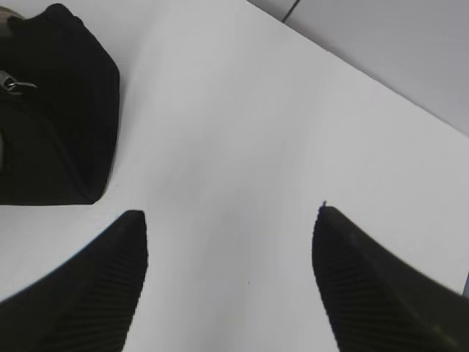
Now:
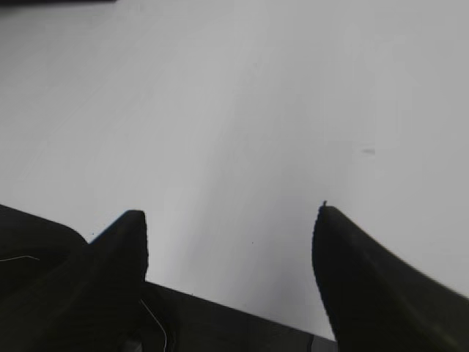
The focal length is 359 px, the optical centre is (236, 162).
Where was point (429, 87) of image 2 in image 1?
hidden
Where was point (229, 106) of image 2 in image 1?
[187, 325]
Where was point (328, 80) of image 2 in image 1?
[278, 307]
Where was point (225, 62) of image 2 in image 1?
[191, 280]
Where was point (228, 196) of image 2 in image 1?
out of view
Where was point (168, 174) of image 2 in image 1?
out of view
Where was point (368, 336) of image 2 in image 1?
on the gripper
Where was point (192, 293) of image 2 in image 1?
out of view
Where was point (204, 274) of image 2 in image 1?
out of view
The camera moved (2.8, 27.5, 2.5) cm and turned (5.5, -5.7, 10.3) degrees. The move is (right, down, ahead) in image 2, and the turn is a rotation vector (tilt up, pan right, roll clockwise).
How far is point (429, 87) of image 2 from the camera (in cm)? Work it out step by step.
In image 1: hidden, so can't triangulate
Estimated depth ≈ 37.1 cm
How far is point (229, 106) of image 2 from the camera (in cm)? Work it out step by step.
In image 1: (187, 325)
Lens distortion: small
Corrected for the turn = (187, 325) rotated by (-5.5, 5.7, -10.3) degrees = (256, 371)
Parallax in y = 371 - 106 = 265 px
Pixels from centre = 371 - 162 = 209 px
Depth = (focal length * move down - pixels from centre * move ahead) / parallax = (359 * 27.5 - 209 * 2.5) / 265 = (9872.5 - 522.5) / 265 = 9350 / 265 = 35.3 cm
